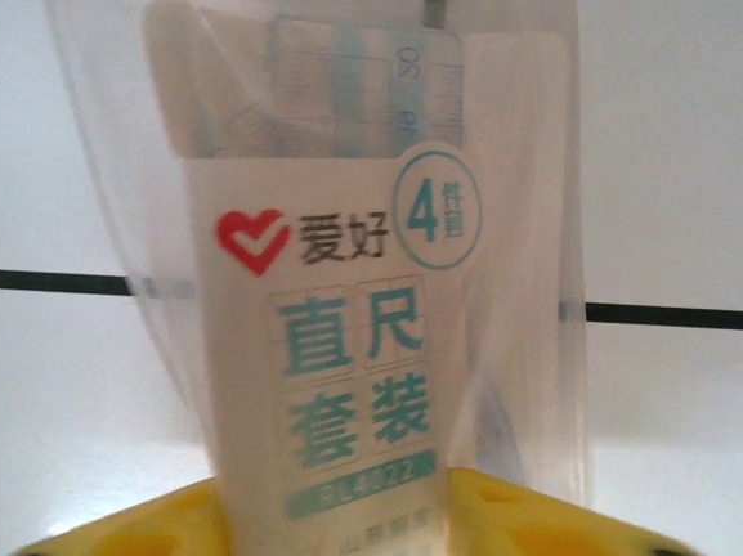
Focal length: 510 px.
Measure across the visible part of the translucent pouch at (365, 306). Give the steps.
Physical size ≈ 9.0 cm
Edge pixels: (142, 309), (582, 305)
Size in the image = √((582 - 142)² + (309 - 305)²) = 440 px
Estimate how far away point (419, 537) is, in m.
0.085
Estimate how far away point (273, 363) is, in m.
0.072
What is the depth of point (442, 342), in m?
0.087
